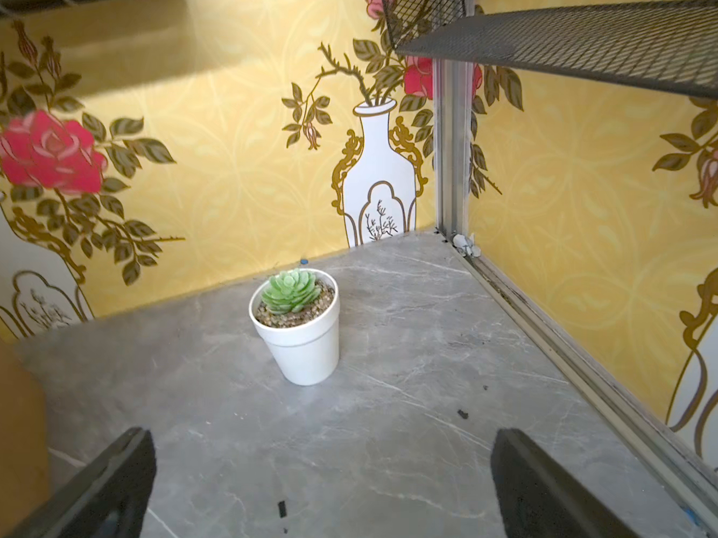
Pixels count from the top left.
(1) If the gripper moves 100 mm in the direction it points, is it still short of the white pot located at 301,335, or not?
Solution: Yes.
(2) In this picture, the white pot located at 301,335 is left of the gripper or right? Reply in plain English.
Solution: To center on the white pot located at 301,335, the arm must translate left.
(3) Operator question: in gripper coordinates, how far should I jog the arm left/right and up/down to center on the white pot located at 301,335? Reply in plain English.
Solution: The alignment correction needed for the white pot located at 301,335 in the gripper frame is 17 mm left and 143 mm down.
